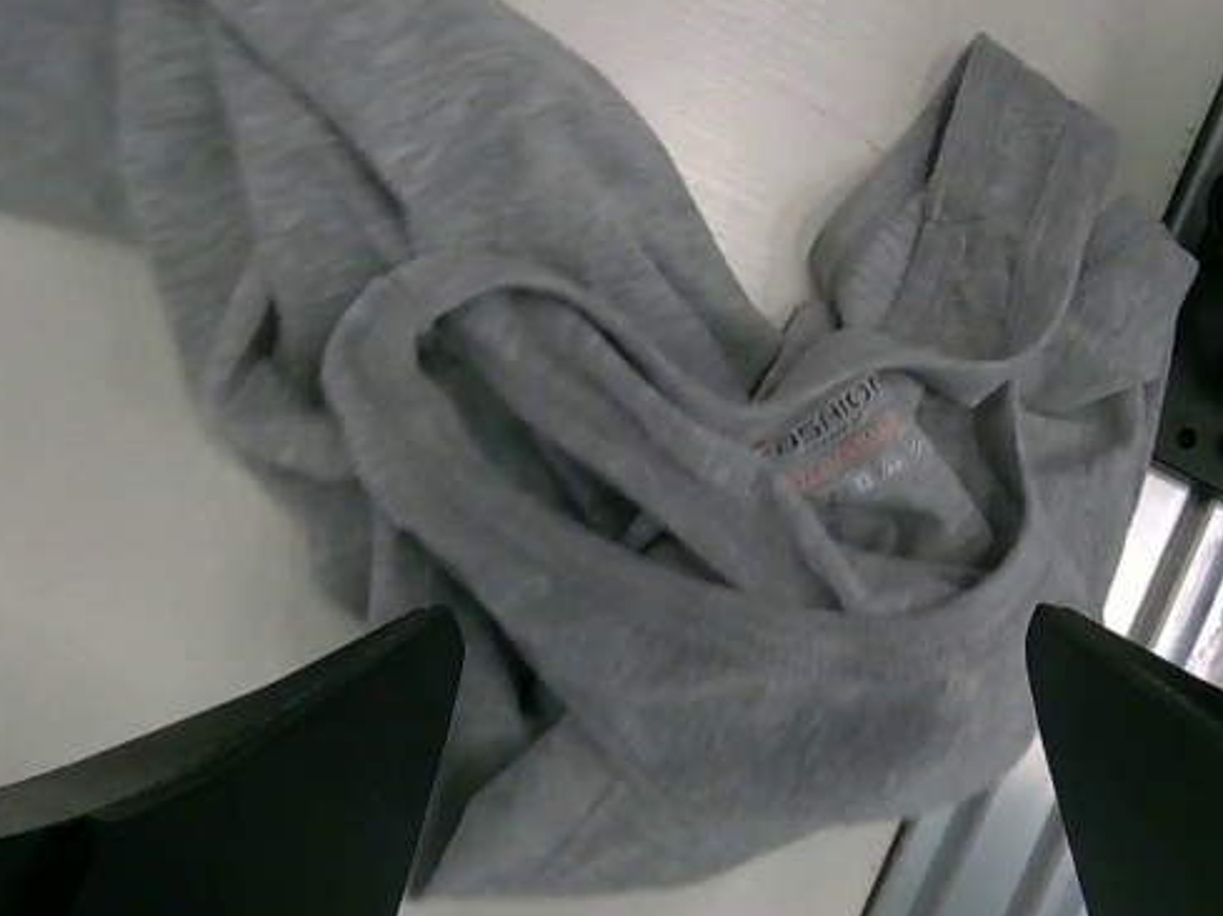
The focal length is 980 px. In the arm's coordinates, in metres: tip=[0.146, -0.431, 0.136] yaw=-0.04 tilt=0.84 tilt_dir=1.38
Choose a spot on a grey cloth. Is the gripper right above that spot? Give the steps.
Grey cloth: pixel (741, 556)
Spot straight below the gripper: (689, 573)
Gap right in the image ≈ 0.011 m
Gap up in the image ≈ 0.003 m
Image right, in the arm's axes = (cos(yaw), sin(yaw)) = (cos(-0.04), sin(-0.04)) = (0.999, -0.040)
Image up, in the arm's axes = (-sin(yaw), cos(yaw)) = (0.040, 0.999)
Move = gap right × image right + gap up × image up = 0.011 × (0.999, -0.040) + 0.003 × (0.040, 0.999) = (0.011, 0.003) m
New position = tip + move = (0.146, -0.431) + (0.011, 0.003) = (0.157, -0.428) m
Distance to move = √(0.011² + 0.003²) = 0.011 m
Lined up (within 0.02 m)? 0.011 < 0.02, so yes
